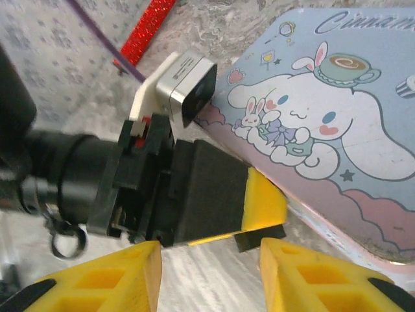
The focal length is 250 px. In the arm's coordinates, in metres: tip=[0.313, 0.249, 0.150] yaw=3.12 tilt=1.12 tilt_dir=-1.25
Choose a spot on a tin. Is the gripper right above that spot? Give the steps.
Tin: pixel (337, 124)
Spot straight below the gripper: (255, 265)
Error right in the picture ~ 0.053 m
Error up in the picture ~ 0.063 m
Picture right, in the arm's axes = (cos(yaw), sin(yaw)) = (cos(3.12), sin(3.12)) = (-1.000, 0.022)
Picture up, in the arm's axes = (-sin(yaw), cos(yaw)) = (-0.022, -1.000)
Move = error right * picture right + error up * picture up = 0.053 * (-1.000, 0.022) + 0.063 * (-0.022, -1.000) = (-0.054, -0.062) m
New position = tip + move = (0.313, 0.249) + (-0.054, -0.062) = (0.259, 0.187) m
Length of the move = sqrt((-0.054)**2 + (-0.062)**2) = 0.082 m
Lined up (within 0.02 m)? 0.082 >= 0.02, so no
